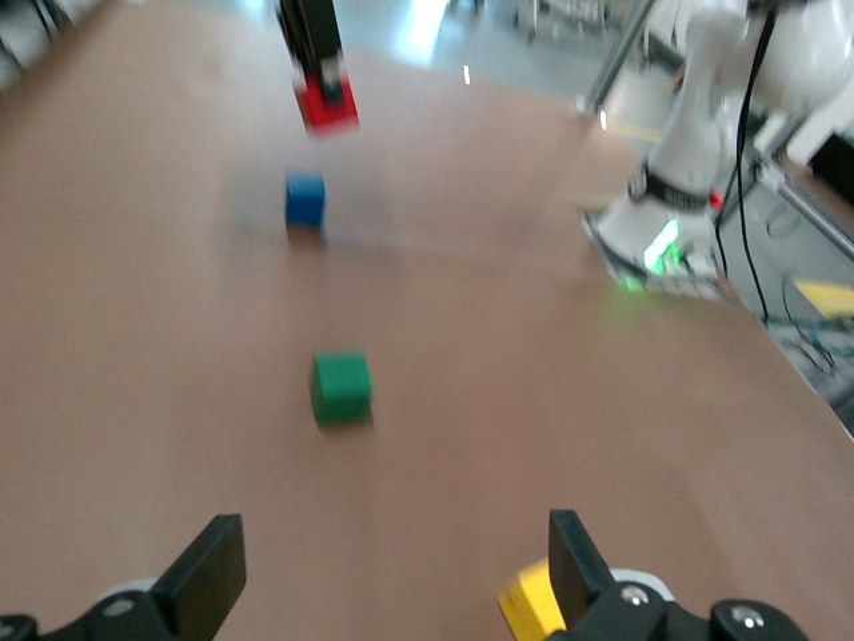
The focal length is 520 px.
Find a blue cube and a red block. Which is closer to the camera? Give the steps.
Blue cube: pixel (304, 199), depth ≈ 66.5 cm
Red block: pixel (324, 108), depth ≈ 55.2 cm
Comparison: 55.2 < 66.5
Answer: red block
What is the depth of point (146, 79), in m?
0.877
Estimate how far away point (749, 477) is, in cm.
61.5
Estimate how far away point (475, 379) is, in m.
0.602
